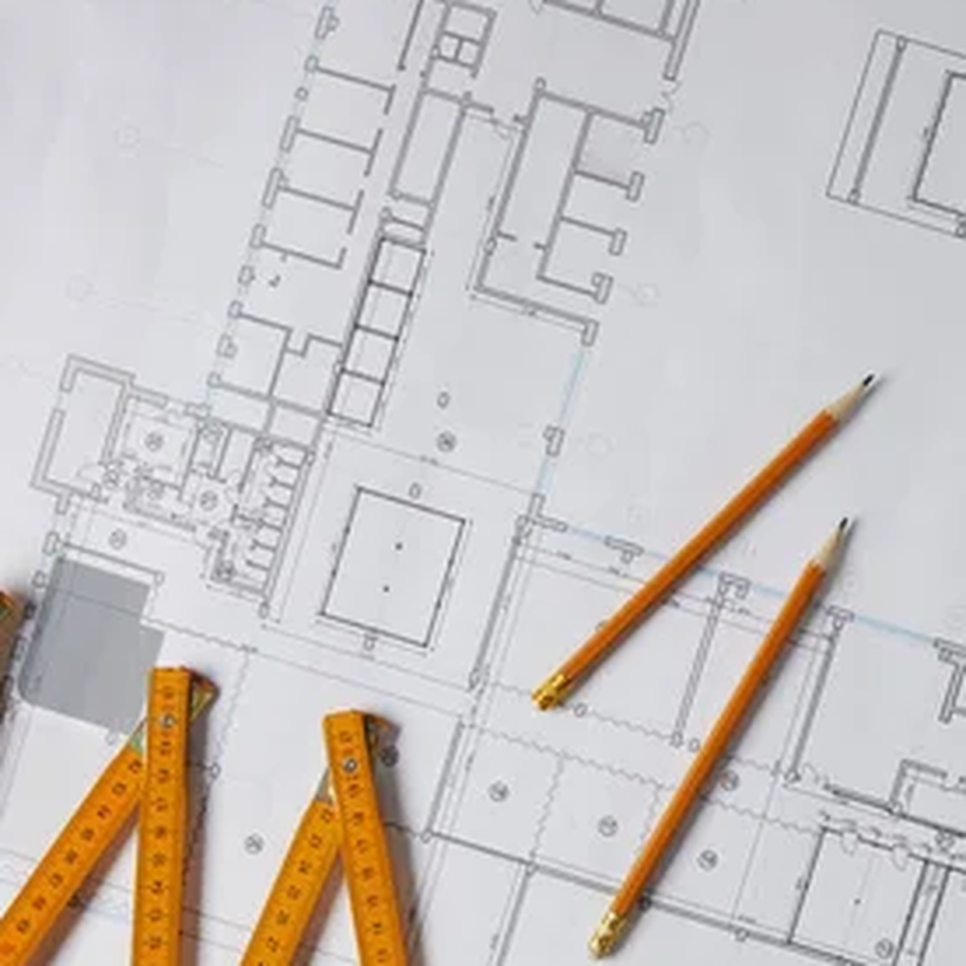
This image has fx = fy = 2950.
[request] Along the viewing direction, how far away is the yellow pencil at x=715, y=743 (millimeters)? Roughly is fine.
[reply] 1088 mm
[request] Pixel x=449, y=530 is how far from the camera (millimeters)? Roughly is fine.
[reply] 1104 mm
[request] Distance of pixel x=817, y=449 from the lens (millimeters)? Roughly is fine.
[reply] 1098 mm
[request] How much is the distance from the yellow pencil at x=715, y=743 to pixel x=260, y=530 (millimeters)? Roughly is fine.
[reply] 191 mm
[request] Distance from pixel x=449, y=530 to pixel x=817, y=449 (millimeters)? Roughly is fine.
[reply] 141 mm
